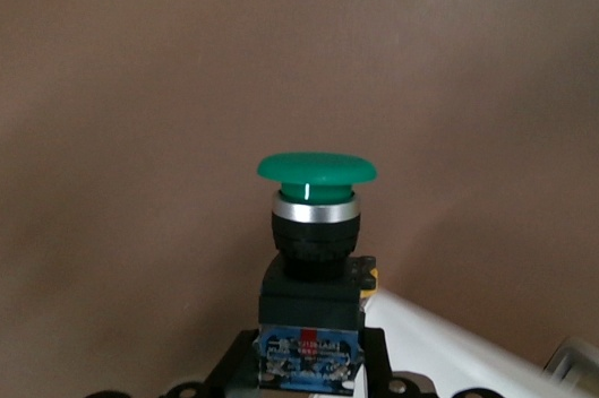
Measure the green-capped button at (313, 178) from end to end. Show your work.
Real size ≈ 3.5 cm
Opposite edges: (270, 178), (374, 178)
Size in the image = 374 - 270 = 104 px
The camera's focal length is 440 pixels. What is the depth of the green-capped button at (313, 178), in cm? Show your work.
Distance from the camera = focal length · real size / size in the image = 440 · 3.5 / 104 = 14.8 cm
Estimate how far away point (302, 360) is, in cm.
14.5
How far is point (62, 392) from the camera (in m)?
0.358
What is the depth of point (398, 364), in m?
0.341
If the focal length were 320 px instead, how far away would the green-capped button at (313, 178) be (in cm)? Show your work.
Distance from the camera = focal length · real size / size in the image = 320 · 3.5 / 104 = 10.8 cm
